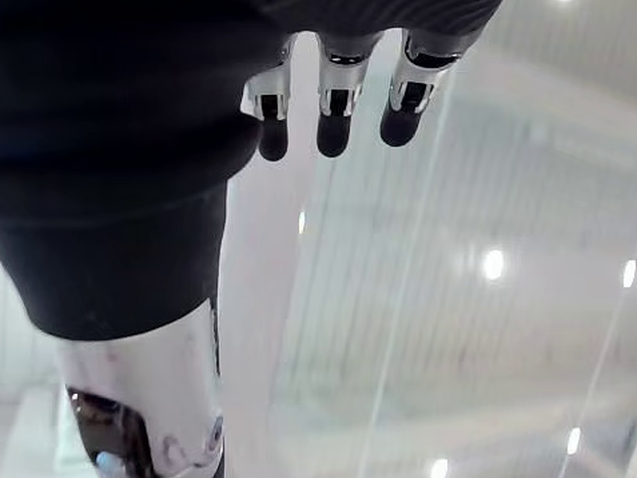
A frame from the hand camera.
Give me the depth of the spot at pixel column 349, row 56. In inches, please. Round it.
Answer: 5in
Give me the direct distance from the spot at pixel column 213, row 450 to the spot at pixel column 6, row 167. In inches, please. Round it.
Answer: 3in
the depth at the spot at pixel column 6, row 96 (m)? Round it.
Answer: 0.04m
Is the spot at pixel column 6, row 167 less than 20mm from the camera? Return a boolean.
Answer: False
